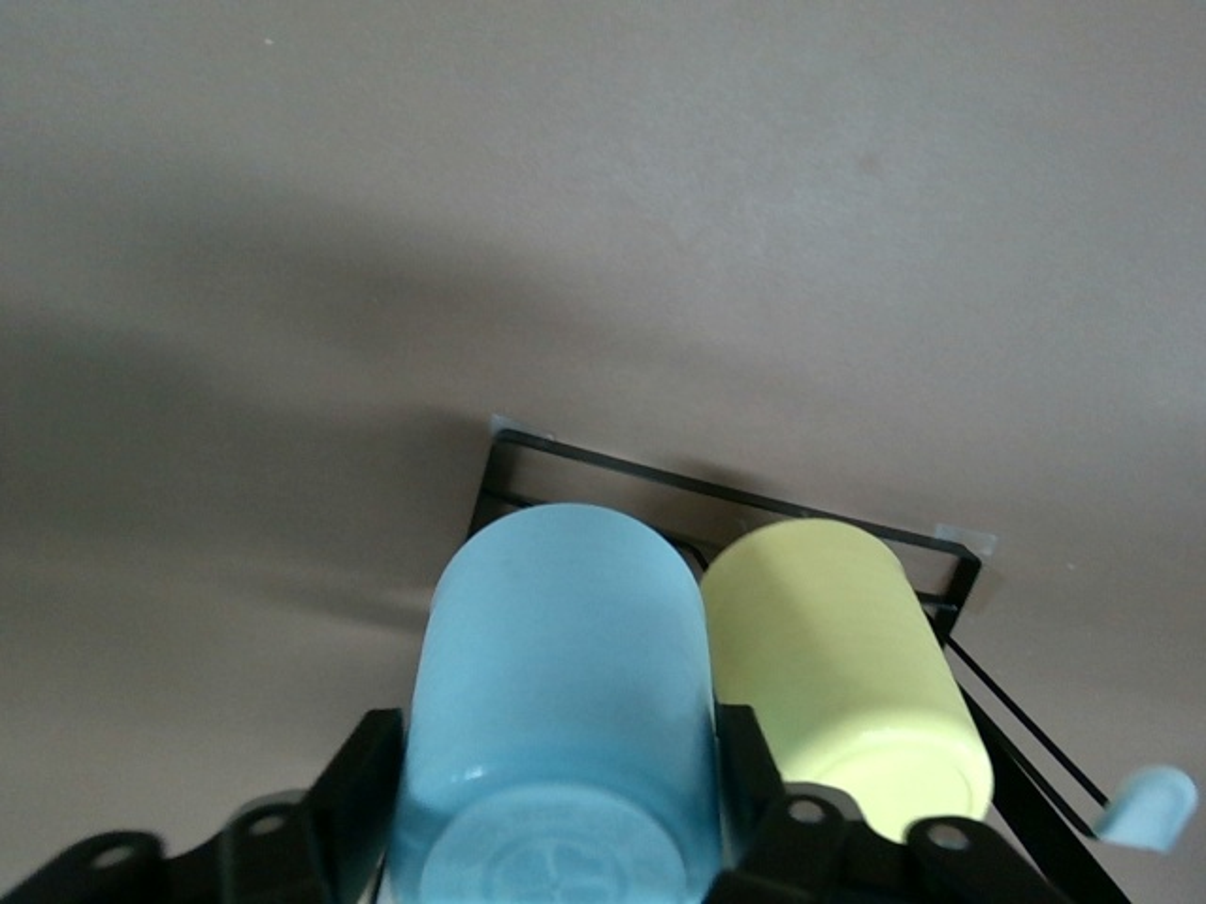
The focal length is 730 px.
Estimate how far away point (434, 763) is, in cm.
12.3
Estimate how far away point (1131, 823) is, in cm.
26.4
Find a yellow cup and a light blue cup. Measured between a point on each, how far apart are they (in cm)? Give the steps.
Yellow cup: pixel (822, 641), depth ≈ 21.7 cm
Light blue cup: pixel (558, 773), depth ≈ 11.8 cm
Offset in the image plane ≈ 7.2 cm
Depth offset = 21.7 - 11.8 = 9.9 cm
Total distance = √(offset in the image plane² + depth offset²) = √(7.2² + 9.9²) = 12.2 cm
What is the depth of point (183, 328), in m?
0.286
